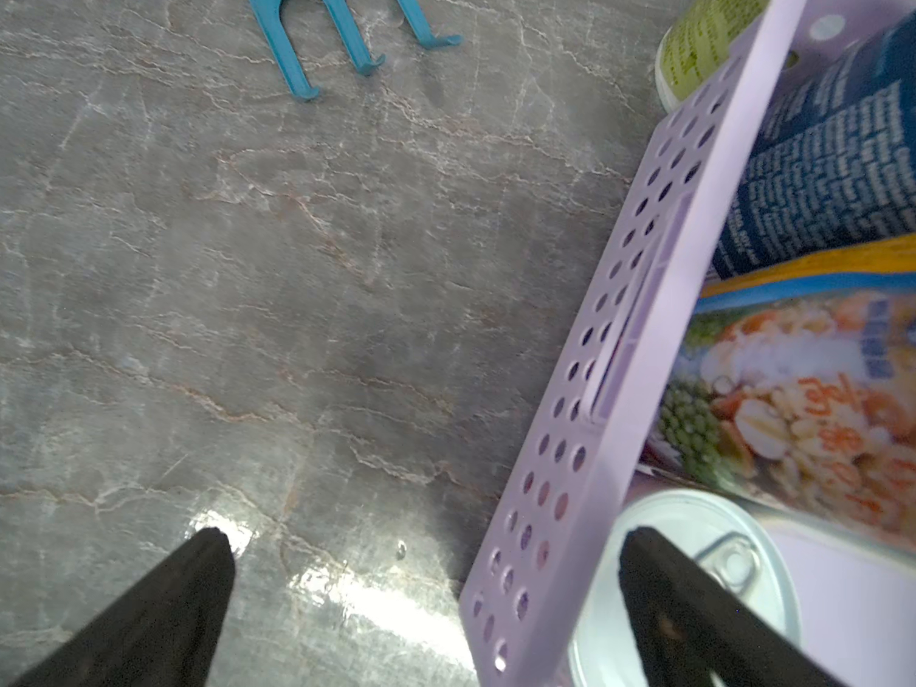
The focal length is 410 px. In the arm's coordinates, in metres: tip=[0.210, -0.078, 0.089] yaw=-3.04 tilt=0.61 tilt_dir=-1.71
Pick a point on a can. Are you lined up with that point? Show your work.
Can: pixel (732, 1)
Going straight down, the gripper lands at: (387, 467)
Error right in the picture: about 0.139 m
Error up in the picture: about 0.184 m
Picture right, in the arm's axes = (cos(yaw), sin(yaw)) = (cos(-3.04), sin(-3.04)) = (-0.995, -0.101)
Picture up, in the arm's axes = (-sin(yaw), cos(yaw)) = (0.101, -0.995)
Move = error right * picture right + error up * picture up = 0.139 * (-0.995, -0.101) + 0.184 * (0.101, -0.995) = (-0.120, -0.197) m
New position = tip + move = (0.210, -0.078) + (-0.120, -0.197) = (0.090, -0.275) m
Distance to move = sqrt((-0.120)^2 + (-0.197)^2) = 0.231 m
Lined up (within 0.02 m)? 0.231 >= 0.02, so no
